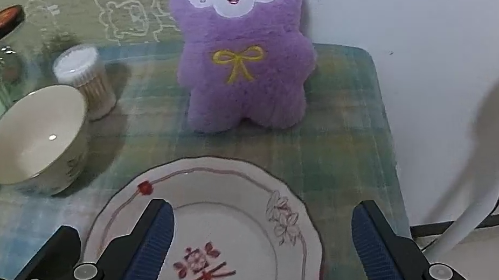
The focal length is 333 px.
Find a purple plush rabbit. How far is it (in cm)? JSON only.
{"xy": [242, 32], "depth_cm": 28.5}
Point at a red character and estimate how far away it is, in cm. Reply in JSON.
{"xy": [219, 268], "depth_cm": 23.0}
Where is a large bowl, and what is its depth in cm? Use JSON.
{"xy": [35, 140], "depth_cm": 29.3}
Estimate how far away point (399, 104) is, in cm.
51.0
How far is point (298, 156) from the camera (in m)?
0.30
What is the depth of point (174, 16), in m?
0.32
